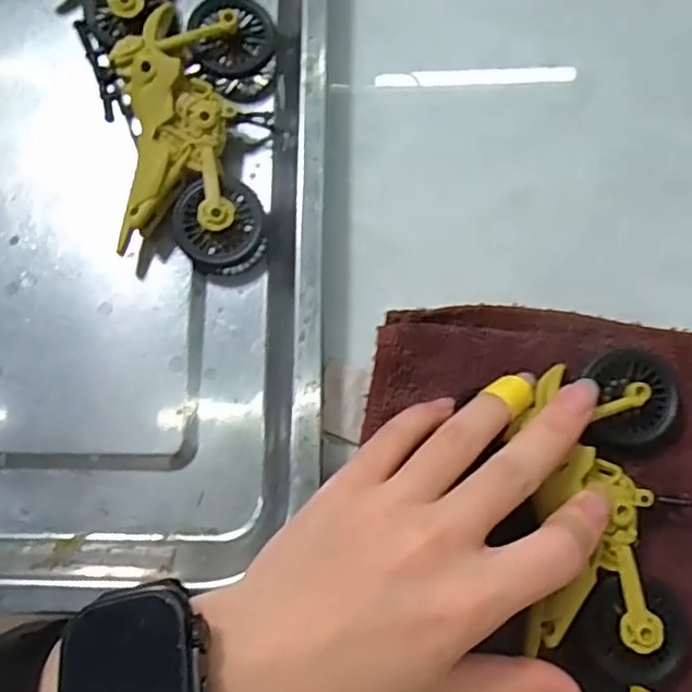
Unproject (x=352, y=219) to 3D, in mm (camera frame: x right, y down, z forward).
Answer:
(3, -55, 277)

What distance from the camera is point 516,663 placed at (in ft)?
0.72

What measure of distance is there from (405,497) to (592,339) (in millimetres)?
108

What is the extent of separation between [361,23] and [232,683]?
27.6 cm

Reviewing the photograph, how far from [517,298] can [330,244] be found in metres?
0.08

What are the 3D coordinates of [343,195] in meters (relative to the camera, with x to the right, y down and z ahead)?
(-0.001, -0.066, 0.280)

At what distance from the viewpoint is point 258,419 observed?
26.1 centimetres

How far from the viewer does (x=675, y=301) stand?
0.882 feet

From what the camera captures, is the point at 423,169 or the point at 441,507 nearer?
the point at 441,507

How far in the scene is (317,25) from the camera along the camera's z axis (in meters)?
0.27

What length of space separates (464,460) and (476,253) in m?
0.10

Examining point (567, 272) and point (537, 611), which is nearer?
point (537, 611)

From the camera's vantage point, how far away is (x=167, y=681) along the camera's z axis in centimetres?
17.8

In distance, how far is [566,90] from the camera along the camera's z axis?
0.29 m

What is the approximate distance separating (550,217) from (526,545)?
0.468 feet

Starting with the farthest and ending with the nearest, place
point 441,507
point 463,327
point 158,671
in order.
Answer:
1. point 463,327
2. point 441,507
3. point 158,671

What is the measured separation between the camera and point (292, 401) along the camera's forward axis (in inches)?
9.70

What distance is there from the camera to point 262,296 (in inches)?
10.67

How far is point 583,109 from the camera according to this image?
28.4 centimetres

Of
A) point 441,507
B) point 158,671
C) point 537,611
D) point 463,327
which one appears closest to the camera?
point 158,671

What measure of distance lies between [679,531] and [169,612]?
0.19 meters

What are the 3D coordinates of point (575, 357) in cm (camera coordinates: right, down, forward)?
(9.2, 0.5, 25.6)

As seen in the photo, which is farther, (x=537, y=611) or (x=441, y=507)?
(x=537, y=611)
